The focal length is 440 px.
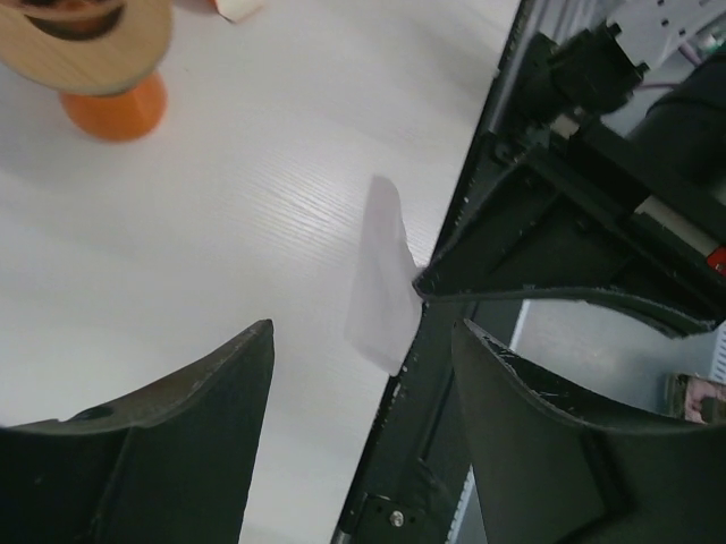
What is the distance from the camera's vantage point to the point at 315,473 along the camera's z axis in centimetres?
44.3

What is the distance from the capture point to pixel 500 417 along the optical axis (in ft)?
0.323

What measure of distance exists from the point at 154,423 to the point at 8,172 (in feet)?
1.413

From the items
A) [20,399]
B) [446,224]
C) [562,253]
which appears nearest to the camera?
[562,253]

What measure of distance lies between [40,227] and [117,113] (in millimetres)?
121

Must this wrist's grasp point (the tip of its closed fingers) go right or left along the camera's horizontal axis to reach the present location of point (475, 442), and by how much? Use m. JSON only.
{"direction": "right", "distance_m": 0.032}

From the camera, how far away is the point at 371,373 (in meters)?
0.472

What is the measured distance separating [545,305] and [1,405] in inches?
22.18

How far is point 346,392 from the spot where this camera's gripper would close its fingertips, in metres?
0.330

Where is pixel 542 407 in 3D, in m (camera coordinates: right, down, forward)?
(0.031, 0.023, 0.078)

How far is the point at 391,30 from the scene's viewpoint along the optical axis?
519 millimetres

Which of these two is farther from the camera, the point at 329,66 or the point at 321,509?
the point at 329,66

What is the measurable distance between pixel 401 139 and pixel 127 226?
301 mm

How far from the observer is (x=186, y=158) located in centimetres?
42.9

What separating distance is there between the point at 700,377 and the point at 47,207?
0.804 meters

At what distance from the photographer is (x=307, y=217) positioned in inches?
18.28

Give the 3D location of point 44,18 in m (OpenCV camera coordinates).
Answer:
(-0.199, -0.158, 0.271)

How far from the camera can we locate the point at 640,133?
0.188 metres

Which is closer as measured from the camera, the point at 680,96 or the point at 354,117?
the point at 680,96

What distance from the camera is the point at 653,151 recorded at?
0.179 m

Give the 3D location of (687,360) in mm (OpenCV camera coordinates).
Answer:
(460, 123, 628)

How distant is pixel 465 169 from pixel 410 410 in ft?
0.959

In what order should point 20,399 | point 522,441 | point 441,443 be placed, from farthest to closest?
point 441,443 → point 20,399 → point 522,441

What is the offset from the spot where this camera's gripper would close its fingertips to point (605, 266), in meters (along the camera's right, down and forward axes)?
(0.103, -0.021, 0.037)

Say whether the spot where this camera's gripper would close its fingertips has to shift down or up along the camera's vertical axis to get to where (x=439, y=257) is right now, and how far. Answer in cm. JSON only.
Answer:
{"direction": "up", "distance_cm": 2.6}

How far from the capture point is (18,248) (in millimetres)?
376

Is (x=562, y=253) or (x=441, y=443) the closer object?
(x=562, y=253)
